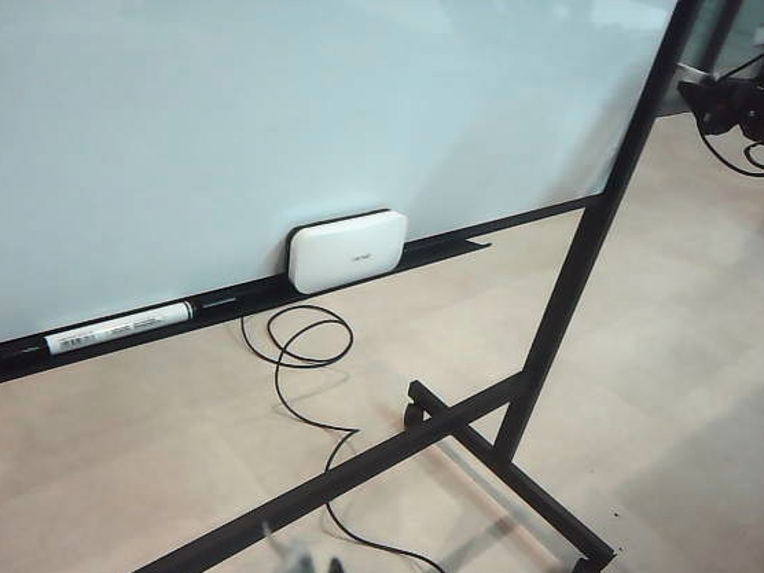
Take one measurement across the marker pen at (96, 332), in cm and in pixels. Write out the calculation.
Physical size ≈ 17.7 cm
Edge pixels: (1, 356), (235, 299)
Size in pixels = √((235 − 1)² + (356 − 299)²) = 241 px
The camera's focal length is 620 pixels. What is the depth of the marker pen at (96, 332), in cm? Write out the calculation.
Distance = focal length × physical size ÷ size in pixels = 620 × 17.7 ÷ 241 = 45.5 cm
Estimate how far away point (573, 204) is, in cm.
85.4
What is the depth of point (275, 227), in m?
0.539
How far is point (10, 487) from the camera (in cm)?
114.8
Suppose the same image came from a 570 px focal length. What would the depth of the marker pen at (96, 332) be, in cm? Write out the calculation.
Distance = focal length × physical size ÷ size in pixels = 570 × 17.7 ÷ 241 = 41.9 cm
